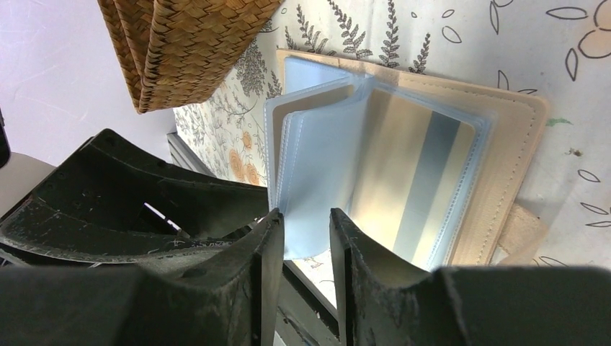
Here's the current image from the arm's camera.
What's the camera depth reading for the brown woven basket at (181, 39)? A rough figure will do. 205 mm
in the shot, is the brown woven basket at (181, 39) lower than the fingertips no
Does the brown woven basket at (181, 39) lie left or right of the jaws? left
